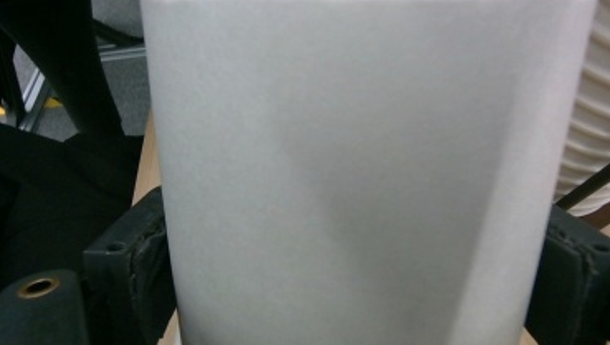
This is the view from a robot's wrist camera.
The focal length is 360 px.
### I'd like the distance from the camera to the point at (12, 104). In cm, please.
109.5 centimetres.

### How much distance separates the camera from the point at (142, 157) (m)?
0.264 metres.

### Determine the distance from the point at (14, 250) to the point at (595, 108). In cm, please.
31.3 centimetres.

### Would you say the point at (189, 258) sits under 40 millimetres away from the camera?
No.

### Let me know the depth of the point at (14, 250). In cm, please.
21.6 centimetres.

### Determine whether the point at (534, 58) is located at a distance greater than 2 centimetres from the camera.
Yes.

